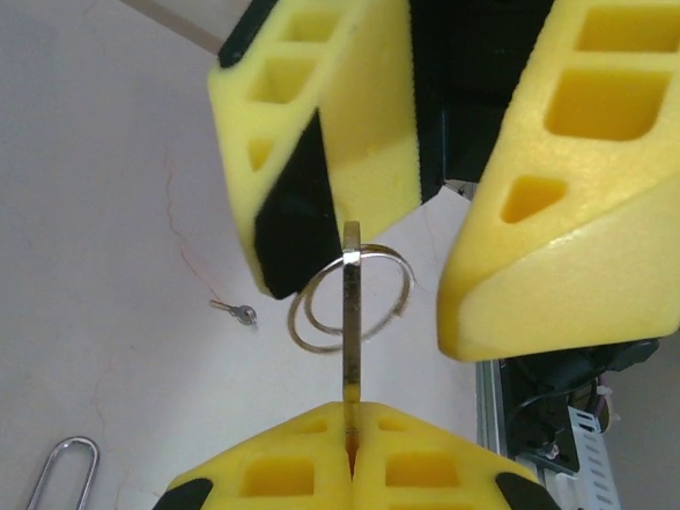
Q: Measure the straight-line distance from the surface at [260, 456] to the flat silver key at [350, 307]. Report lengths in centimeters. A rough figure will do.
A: About 3 centimeters
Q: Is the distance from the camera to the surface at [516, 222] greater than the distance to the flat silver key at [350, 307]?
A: No
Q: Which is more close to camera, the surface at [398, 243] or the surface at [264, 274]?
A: The surface at [264, 274]
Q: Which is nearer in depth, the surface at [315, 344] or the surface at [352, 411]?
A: The surface at [352, 411]
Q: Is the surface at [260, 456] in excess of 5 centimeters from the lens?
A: Yes
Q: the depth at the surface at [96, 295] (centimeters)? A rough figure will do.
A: About 29 centimeters
